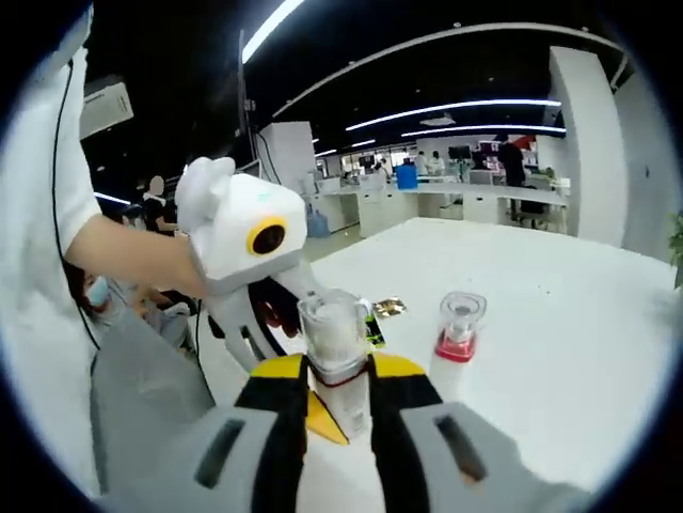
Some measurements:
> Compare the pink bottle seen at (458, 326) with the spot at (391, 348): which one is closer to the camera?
pink bottle seen at (458, 326)
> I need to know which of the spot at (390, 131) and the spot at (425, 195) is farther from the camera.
spot at (390, 131)
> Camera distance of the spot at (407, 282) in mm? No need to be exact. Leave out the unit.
537
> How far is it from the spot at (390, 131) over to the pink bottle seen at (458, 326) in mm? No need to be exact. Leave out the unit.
5903
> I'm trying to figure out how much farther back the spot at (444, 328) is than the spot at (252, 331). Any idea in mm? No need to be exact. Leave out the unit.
35
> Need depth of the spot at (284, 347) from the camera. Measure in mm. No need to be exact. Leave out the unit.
378
